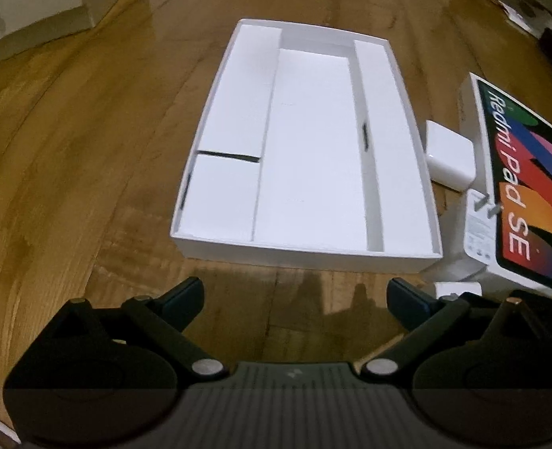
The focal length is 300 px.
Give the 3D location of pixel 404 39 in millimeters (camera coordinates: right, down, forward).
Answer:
(189, -276, 351)

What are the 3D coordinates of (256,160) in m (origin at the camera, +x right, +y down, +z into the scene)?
(-0.014, -0.043, 0.200)

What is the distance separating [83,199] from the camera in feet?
0.69

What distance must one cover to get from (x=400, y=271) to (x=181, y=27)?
0.38 metres

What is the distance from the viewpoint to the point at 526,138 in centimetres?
23.1

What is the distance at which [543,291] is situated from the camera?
0.16m

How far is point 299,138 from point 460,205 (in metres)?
0.14

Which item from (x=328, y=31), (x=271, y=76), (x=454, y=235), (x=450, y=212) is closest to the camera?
(x=454, y=235)

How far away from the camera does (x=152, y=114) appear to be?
0.25m

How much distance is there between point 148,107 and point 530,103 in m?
0.57

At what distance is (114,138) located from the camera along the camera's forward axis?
236 millimetres

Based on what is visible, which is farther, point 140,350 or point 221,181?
point 221,181

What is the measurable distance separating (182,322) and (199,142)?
0.13 metres

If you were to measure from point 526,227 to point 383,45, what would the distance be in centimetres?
24.0

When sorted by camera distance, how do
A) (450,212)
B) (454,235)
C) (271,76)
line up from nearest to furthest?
(454,235) → (450,212) → (271,76)

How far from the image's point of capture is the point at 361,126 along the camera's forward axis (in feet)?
0.80

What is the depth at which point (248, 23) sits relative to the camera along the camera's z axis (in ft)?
0.89

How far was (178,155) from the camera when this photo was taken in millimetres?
233

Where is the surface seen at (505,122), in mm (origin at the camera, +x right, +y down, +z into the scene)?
(246, -109, 235)

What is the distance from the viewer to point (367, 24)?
35.6 centimetres

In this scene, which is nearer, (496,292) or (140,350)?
(140,350)

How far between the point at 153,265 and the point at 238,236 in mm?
69

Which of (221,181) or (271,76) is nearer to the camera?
(221,181)
